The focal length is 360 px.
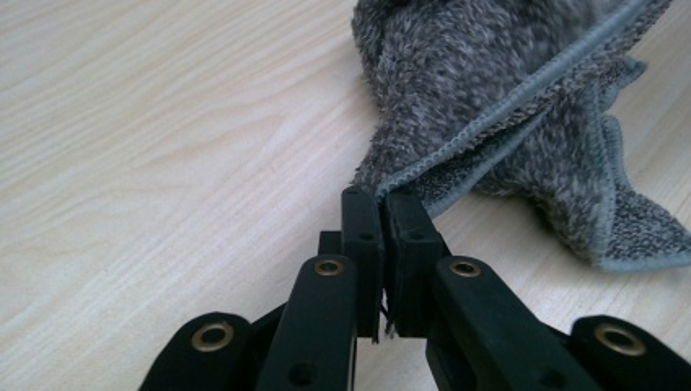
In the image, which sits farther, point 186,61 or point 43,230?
point 186,61

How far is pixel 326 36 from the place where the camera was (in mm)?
208

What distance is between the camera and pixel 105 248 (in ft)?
0.485

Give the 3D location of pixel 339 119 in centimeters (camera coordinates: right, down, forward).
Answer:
(-0.3, -3.8, 17.9)

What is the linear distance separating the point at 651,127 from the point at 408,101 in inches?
5.85

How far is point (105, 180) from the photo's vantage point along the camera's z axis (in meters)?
0.163

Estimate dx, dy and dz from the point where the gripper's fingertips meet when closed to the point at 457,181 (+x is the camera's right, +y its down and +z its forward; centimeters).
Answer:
(2.9, -1.2, 0.9)

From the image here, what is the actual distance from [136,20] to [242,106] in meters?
0.103

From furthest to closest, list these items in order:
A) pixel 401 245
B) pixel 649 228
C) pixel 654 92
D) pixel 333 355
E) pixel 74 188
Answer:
pixel 654 92 → pixel 74 188 → pixel 649 228 → pixel 401 245 → pixel 333 355

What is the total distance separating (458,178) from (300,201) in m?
0.070

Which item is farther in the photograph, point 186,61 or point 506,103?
point 186,61

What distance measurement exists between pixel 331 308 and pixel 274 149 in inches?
4.79

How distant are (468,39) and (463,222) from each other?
0.240 feet

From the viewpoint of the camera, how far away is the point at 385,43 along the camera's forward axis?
15.4cm

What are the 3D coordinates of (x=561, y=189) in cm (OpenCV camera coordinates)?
(8.2, -0.2, 13.3)

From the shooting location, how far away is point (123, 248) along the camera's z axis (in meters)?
0.148

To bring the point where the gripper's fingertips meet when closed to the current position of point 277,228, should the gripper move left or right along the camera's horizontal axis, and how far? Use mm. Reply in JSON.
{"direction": "left", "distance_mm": 39}

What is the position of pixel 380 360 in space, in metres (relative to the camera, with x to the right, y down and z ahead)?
(0.013, 0.060, 0.127)

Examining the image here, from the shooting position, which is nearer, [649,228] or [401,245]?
[401,245]

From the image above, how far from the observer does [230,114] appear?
0.593ft

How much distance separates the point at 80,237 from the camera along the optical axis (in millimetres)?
150

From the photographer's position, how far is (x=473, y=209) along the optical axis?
0.155 meters

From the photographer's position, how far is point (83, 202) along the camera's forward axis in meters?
0.158

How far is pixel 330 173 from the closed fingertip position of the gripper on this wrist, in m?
0.056

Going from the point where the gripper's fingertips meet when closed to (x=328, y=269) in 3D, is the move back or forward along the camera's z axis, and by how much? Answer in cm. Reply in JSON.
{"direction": "back", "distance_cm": 3.9}

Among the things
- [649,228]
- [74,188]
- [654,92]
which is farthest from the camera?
[654,92]

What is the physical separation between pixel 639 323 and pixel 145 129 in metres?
0.231
